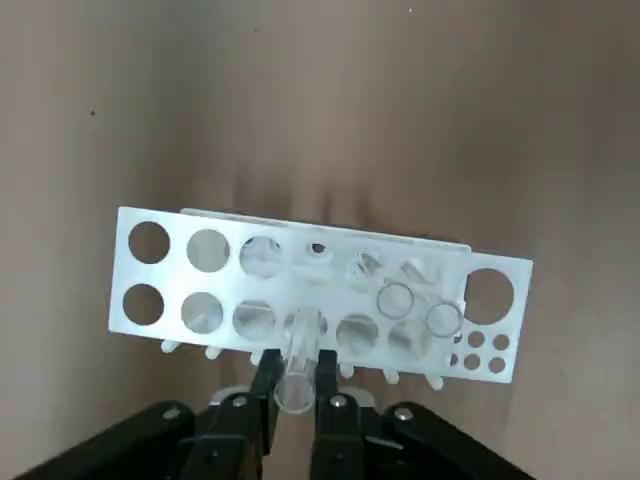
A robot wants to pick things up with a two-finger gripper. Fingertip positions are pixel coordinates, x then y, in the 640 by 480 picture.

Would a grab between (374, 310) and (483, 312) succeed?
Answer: Yes

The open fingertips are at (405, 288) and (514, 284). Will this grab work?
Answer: No

